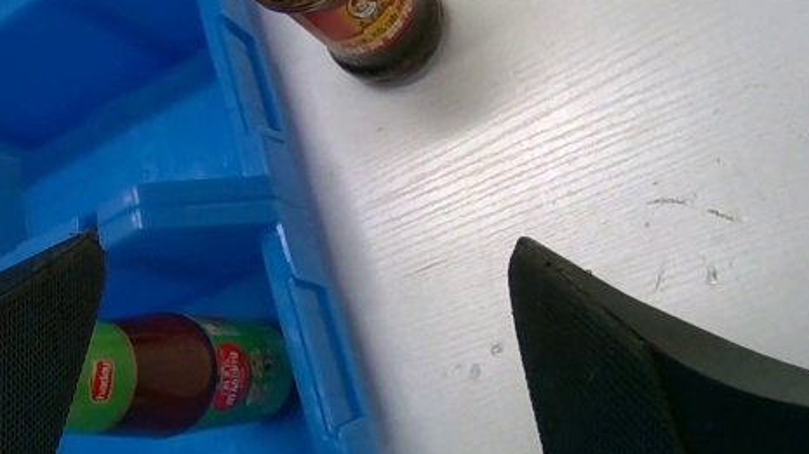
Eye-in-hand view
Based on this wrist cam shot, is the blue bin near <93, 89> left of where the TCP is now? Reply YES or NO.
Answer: YES
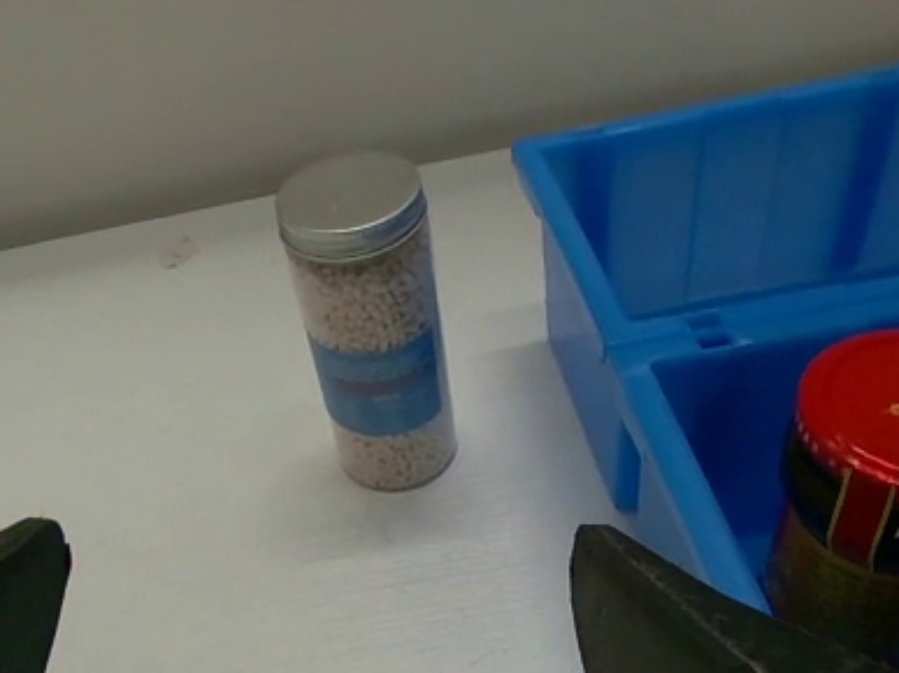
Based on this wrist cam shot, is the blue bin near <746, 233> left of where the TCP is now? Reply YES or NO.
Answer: NO
